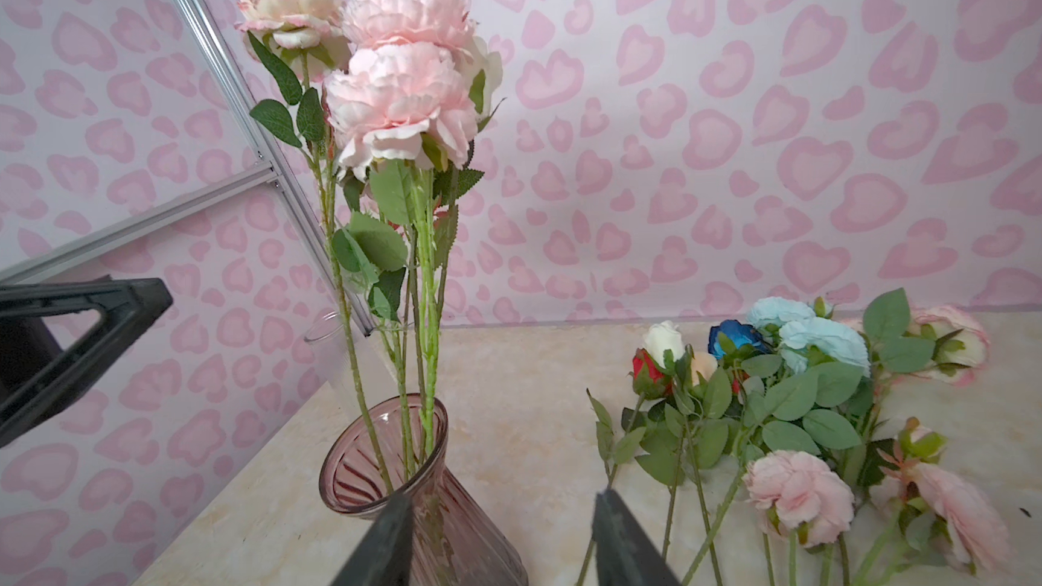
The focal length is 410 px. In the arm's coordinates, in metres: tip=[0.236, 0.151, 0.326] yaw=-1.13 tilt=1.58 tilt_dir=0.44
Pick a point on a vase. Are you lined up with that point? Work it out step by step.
Vase: pixel (469, 576)
Going straight down, the gripper lands: below the image
Offset right in the image ≈ -0.101 m
Offset up in the image ≈ 0.130 m
Image right, in the arm's axes = (cos(yaw), sin(yaw)) = (cos(-1.13), sin(-1.13)) = (0.427, -0.904)
Image up, in the arm's axes = (-sin(yaw), cos(yaw)) = (0.904, 0.427)
Move = offset right · image right + offset up · image up = -0.101 · (0.427, -0.904) + 0.130 · (0.904, 0.427) = (0.074, 0.147) m
Goal = tip + move = (0.236, 0.151) + (0.074, 0.147) = (0.310, 0.298) m
Distance to move = √(0.074² + 0.147²) = 0.165 m
Lined up (within 0.02 m)? 0.165 ≥ 0.02, so no
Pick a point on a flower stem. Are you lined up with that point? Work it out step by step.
Flower stem: pixel (763, 533)
Going straight down, the gripper lands: below the image
Offset right in the image ≈ 0.135 m
Offset up in the image ≈ 0.157 m
Image right, in the arm's axes = (cos(yaw), sin(yaw)) = (cos(-1.13), sin(-1.13)) = (0.427, -0.904)
Image up, in the arm's axes = (-sin(yaw), cos(yaw)) = (0.904, 0.427)
Move = offset right · image right + offset up · image up = 0.135 · (0.427, -0.904) + 0.157 · (0.904, 0.427) = (0.200, -0.055) m
Goal = tip + move = (0.236, 0.151) + (0.200, -0.055) = (0.436, 0.096) m
Distance to move = √(0.200² + (-0.055)²) = 0.207 m
Lined up (within 0.02 m)? 0.207 ≥ 0.02, so no
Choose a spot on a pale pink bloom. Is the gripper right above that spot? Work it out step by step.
Pale pink bloom: pixel (791, 481)
Going straight down, the gripper lands: below the image
Offset right in the image ≈ 0.161 m
Offset up in the image ≈ 0.160 m
Image right, in the arm's axes = (cos(yaw), sin(yaw)) = (cos(-1.13), sin(-1.13)) = (0.427, -0.904)
Image up, in the arm's axes = (-sin(yaw), cos(yaw)) = (0.904, 0.427)
Move = offset right · image right + offset up · image up = 0.161 · (0.427, -0.904) + 0.160 · (0.904, 0.427) = (0.213, -0.077) m
Goal = tip + move = (0.236, 0.151) + (0.213, -0.077) = (0.449, 0.074) m
Distance to move = √(0.213² + (-0.077)²) = 0.226 m
Lined up (within 0.02 m)? 0.226 ≥ 0.02, so no
